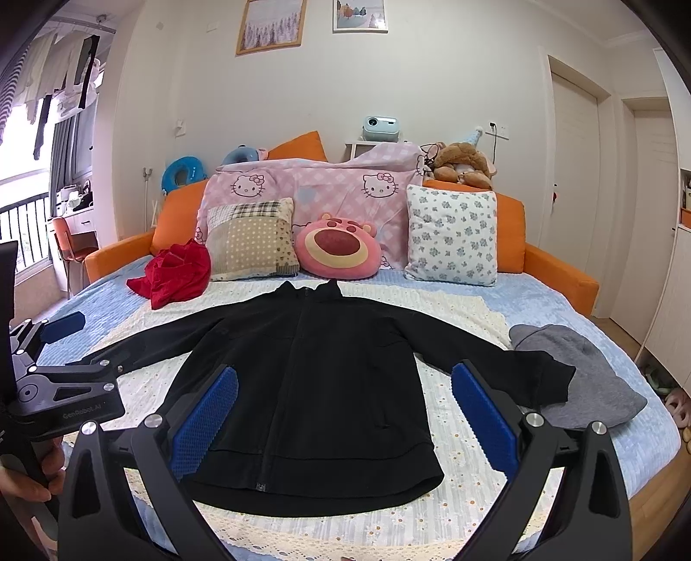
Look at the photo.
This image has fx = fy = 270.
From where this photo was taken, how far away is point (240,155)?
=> Roughly 1.283 metres.
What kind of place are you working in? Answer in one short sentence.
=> I'm in a home, in front of an orange sofa bed with a blue cover and a cream blanket.
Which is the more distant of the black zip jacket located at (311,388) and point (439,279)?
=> My answer is point (439,279).
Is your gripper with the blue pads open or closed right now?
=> Wide open
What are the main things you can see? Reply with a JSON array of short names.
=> ["black zip jacket", "crumpled red cloth", "grey folded cloth", "beige patterned pillow", "pink bear-face cushion", "white floral pillow", "pink Hello Kitty blanket", "brown plush toy", "orange cushions", "framed pictures"]
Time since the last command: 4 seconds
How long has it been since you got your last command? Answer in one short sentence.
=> It has been 4 seconds since my last command.
